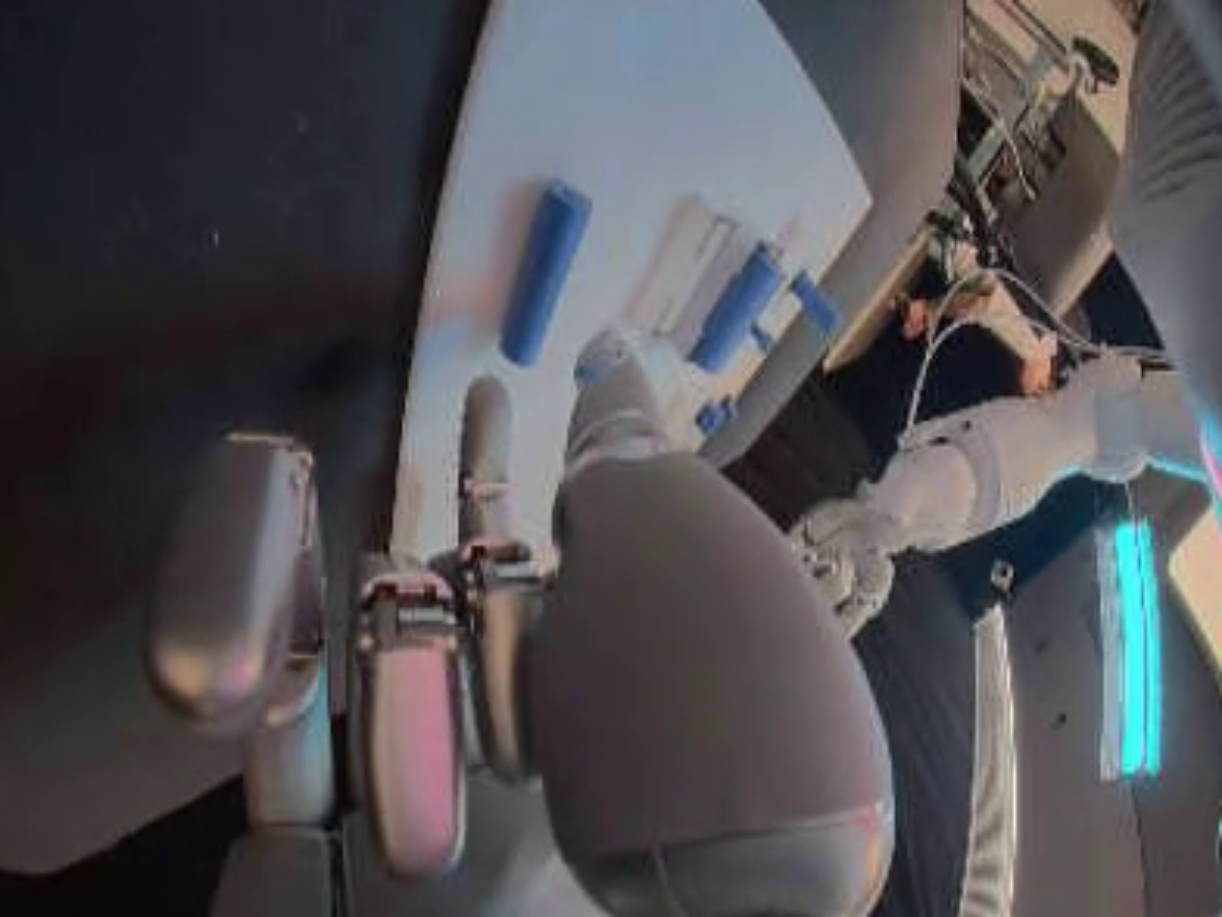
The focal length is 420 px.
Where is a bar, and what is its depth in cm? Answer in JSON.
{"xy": [547, 269], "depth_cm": 11.6}
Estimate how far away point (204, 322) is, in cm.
7.6
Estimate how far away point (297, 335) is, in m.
0.10
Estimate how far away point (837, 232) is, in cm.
27.1
